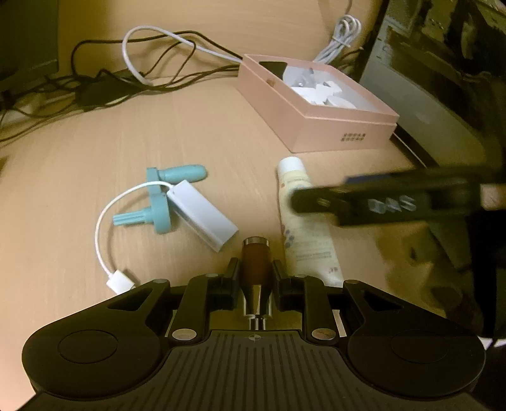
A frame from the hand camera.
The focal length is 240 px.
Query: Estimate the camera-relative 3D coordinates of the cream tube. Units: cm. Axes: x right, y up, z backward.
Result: 4.2, -3.0, -17.1
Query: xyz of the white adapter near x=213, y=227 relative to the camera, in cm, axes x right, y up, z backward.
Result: -2.9, -1.2, -17.5
